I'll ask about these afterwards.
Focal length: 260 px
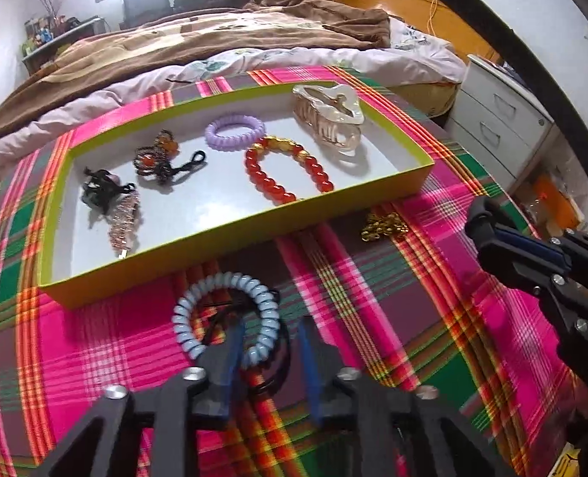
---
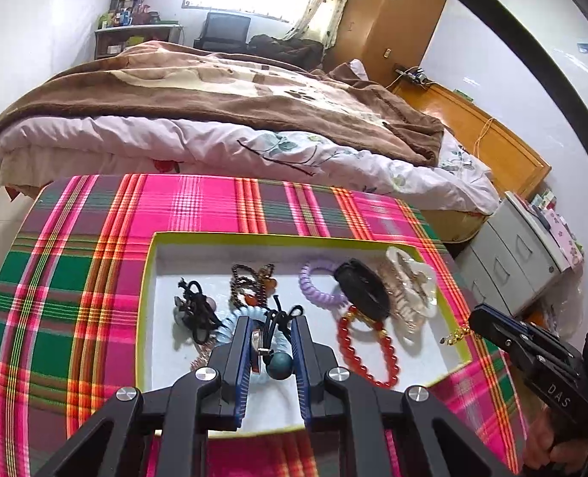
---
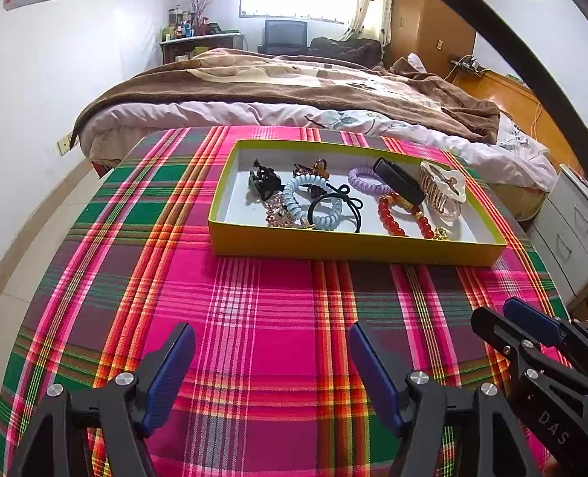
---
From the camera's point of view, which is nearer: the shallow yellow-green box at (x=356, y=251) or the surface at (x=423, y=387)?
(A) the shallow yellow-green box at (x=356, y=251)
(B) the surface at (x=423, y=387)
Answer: B
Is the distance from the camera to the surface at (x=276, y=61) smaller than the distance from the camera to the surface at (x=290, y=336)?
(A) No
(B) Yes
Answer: A
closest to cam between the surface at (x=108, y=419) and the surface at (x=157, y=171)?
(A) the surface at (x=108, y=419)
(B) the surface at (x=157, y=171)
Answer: A
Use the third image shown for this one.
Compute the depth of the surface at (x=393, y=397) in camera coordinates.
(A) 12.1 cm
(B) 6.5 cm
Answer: B
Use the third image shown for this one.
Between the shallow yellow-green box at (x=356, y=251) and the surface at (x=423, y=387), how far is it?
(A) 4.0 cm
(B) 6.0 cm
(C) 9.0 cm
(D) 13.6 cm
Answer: D
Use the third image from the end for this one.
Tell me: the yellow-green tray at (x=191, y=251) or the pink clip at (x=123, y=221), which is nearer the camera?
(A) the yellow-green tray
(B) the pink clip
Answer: A
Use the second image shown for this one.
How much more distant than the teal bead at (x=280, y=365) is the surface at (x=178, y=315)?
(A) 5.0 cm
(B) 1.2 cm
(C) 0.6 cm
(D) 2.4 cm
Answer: A
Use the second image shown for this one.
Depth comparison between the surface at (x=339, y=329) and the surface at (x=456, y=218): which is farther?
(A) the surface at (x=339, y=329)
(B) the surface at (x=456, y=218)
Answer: B
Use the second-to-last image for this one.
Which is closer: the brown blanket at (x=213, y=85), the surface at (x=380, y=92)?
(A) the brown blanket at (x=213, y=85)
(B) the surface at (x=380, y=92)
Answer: A
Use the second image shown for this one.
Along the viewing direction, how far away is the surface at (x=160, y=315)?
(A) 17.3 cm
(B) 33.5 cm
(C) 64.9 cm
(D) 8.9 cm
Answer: A
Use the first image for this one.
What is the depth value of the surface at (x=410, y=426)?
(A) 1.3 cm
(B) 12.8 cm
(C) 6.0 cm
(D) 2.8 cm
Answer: C
